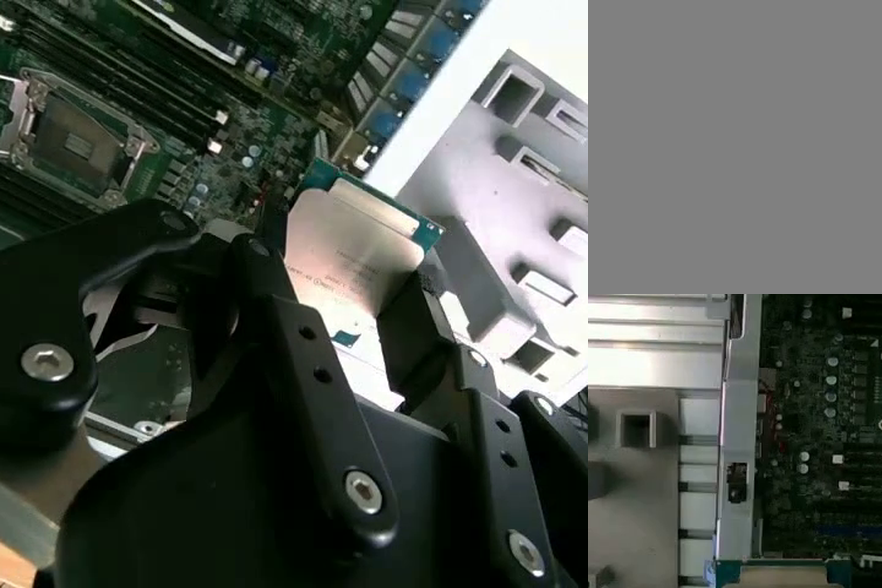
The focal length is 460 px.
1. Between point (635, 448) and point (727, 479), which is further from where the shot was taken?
Point (635, 448).
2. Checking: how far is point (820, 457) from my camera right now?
37.1 cm.
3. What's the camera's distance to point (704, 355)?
39.9 cm.
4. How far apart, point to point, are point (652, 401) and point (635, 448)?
4.2 cm.
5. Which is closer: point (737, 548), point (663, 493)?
Point (737, 548).
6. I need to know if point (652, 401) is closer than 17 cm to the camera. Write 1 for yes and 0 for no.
0
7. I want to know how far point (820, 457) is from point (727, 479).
16.2 cm.
